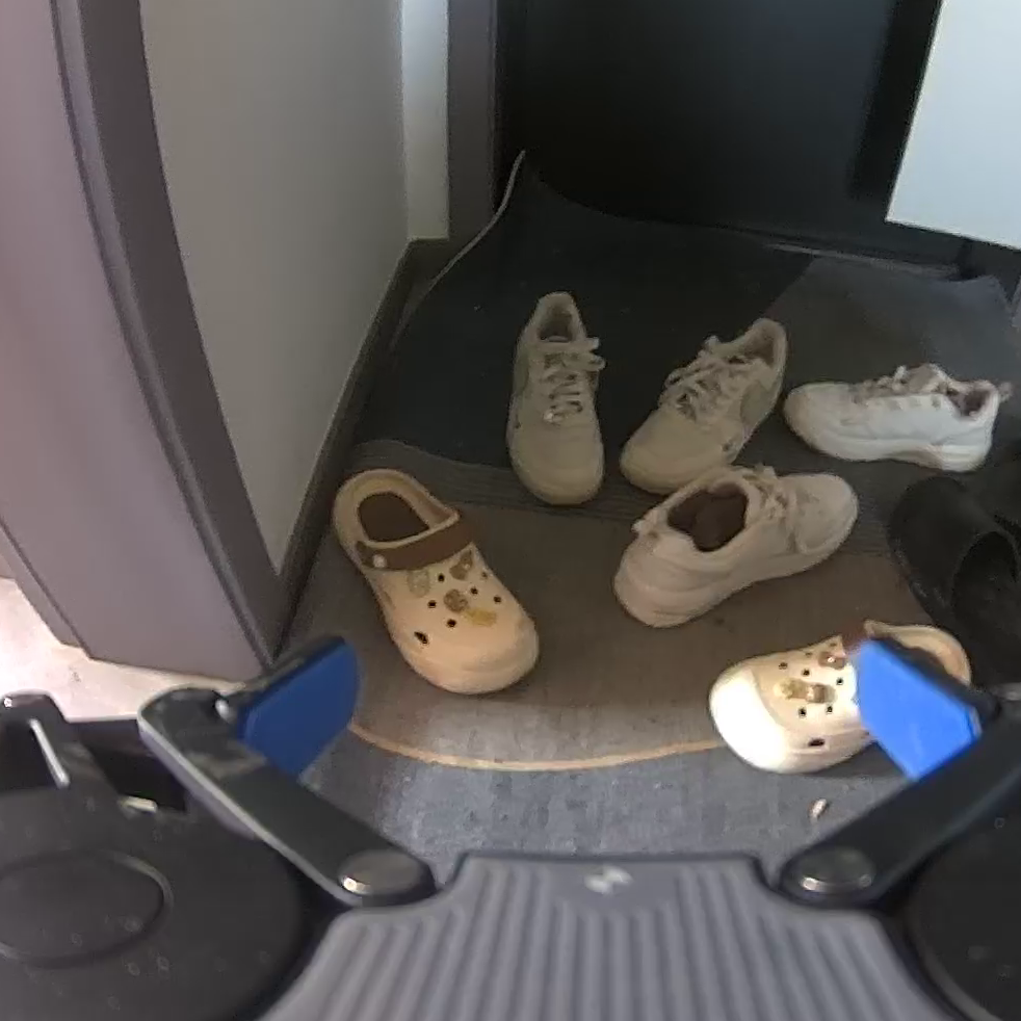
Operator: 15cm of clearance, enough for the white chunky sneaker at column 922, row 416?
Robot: yes
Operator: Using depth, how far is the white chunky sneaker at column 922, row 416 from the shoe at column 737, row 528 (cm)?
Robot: 34.0cm
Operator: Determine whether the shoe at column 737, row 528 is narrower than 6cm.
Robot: no
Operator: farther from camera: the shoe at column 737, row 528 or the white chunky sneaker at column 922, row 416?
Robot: the white chunky sneaker
